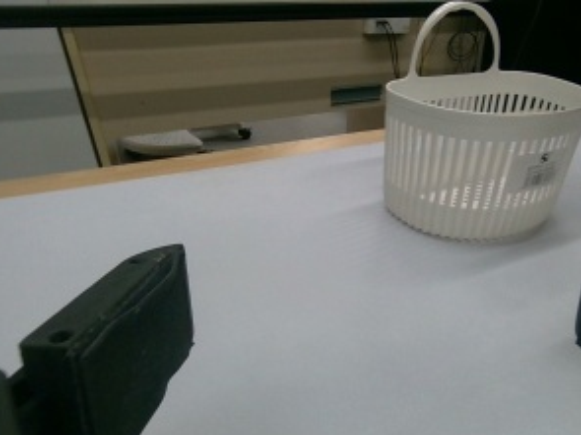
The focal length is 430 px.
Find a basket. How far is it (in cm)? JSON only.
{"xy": [483, 126], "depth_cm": 27.2}
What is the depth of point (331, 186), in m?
0.403
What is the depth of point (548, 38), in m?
1.238
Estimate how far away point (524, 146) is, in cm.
28.2
